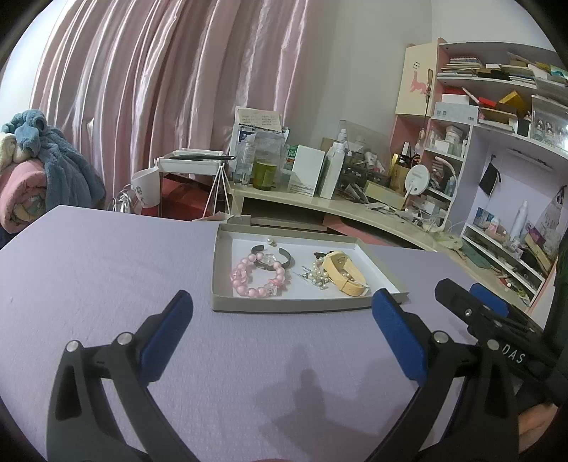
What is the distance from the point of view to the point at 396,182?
109.6 cm

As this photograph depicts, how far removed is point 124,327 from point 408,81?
5.217 feet

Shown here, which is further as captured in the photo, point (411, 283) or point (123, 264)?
point (411, 283)

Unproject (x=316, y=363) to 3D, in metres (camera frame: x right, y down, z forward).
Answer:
(0.034, 0.137, 0.197)

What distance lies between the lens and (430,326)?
26.8 centimetres

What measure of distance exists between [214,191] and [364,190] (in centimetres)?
72.6

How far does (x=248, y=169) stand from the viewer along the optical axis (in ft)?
2.380

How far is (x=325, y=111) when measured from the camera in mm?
1027

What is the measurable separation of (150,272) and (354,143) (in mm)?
1115

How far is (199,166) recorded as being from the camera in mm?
609

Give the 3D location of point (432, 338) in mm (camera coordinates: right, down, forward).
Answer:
(58, 41, 63)

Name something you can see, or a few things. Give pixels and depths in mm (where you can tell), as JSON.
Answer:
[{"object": "pearl strand", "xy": [320, 275]}, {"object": "cream strap watch", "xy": [346, 274]}, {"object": "lilac table", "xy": [107, 267], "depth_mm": 236}, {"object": "pink bead bracelet", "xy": [257, 279]}, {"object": "dark open bangle", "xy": [287, 254]}, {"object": "shallow grey tray", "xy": [284, 305], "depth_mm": 248}]

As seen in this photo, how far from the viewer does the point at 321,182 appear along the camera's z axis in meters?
0.887

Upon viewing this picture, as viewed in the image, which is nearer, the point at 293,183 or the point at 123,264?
the point at 123,264

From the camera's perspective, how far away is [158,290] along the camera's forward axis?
0.236 m

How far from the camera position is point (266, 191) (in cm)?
77.7

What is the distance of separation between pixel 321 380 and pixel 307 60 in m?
1.245

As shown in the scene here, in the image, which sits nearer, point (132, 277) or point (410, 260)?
point (132, 277)
